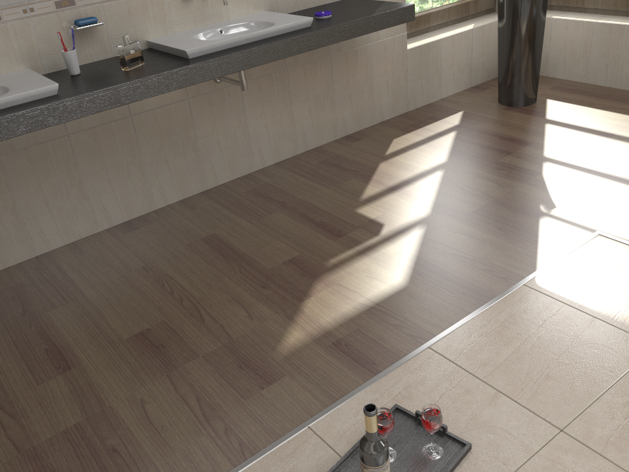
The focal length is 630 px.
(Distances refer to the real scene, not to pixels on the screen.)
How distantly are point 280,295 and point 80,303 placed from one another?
81 centimetres

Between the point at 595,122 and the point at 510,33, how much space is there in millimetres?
723

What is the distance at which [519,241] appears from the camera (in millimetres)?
2567

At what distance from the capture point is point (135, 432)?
1.87 m

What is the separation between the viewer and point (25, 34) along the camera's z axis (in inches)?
101

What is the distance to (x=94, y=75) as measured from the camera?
255cm

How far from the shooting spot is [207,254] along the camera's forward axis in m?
2.75

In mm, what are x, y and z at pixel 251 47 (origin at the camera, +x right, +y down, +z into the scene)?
(-267, -803, 2674)

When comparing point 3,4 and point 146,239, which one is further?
point 146,239

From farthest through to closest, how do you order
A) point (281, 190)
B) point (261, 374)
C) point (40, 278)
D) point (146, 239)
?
1. point (281, 190)
2. point (146, 239)
3. point (40, 278)
4. point (261, 374)

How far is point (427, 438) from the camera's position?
67.7 inches

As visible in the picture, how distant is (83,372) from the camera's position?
214 centimetres

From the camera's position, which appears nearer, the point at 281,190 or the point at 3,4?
the point at 3,4

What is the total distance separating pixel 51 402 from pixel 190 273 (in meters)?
0.79

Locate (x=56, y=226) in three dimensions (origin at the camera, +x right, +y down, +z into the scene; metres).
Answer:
(-1.20, -0.04, 2.92)

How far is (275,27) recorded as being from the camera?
2.81 meters

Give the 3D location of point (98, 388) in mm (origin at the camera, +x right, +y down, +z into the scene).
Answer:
(-711, 501, 2062)

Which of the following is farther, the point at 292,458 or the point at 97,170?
the point at 97,170

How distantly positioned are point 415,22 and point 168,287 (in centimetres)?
254

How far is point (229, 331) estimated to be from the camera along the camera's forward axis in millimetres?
2255

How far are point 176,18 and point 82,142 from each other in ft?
2.37

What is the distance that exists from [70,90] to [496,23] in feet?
10.0

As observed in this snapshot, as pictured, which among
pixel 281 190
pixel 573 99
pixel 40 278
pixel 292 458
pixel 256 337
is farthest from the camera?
pixel 573 99
